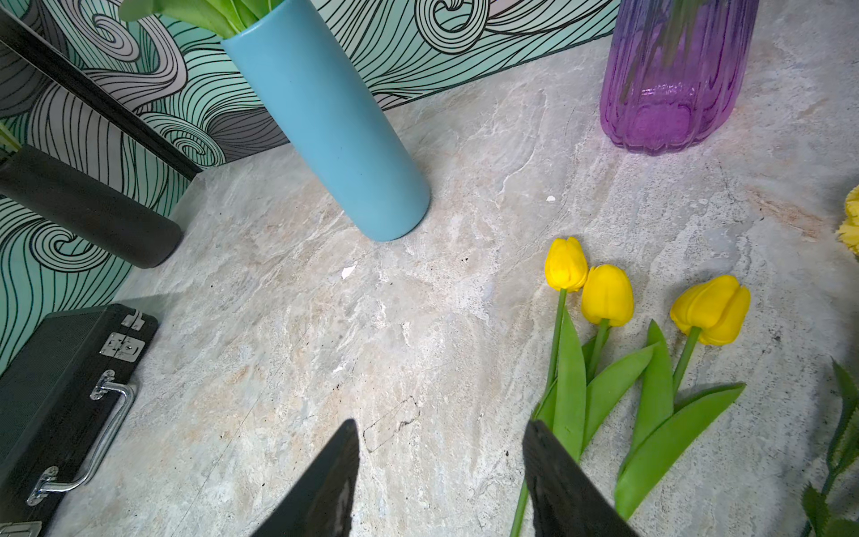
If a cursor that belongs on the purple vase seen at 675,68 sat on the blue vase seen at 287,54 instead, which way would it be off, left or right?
Left
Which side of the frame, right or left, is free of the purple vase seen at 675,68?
Left
